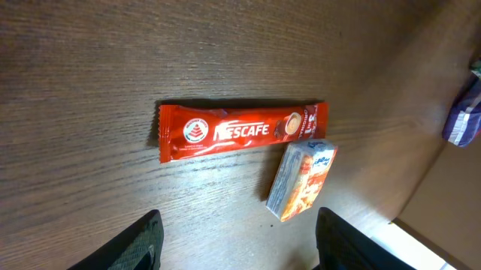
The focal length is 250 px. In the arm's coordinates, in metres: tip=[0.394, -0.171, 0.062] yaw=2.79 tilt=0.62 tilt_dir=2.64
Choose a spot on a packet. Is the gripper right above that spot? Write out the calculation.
Packet: pixel (199, 132)
Spot straight below the gripper: (175, 146)
Error right in the picture ≈ 0.016 m
Error up in the picture ≈ 0.006 m
Picture right, in the arm's axes = (cos(yaw), sin(yaw)) = (cos(2.79), sin(2.79)) = (-0.939, 0.344)
Picture up, in the arm's axes = (-sin(yaw), cos(yaw)) = (-0.344, -0.939)
Move = error right · picture right + error up · picture up = 0.016 · (-0.939, 0.344) + 0.006 · (-0.344, -0.939) = (-0.017, 0.000) m
Target = tip + move = (0.394, -0.171) + (-0.017, 0.000) = (0.377, -0.171) m
Length of the move = √((-0.017)² + 0.000²) = 0.017 m
Lined up (within 0.02 m)? 0.017 < 0.02, so yes
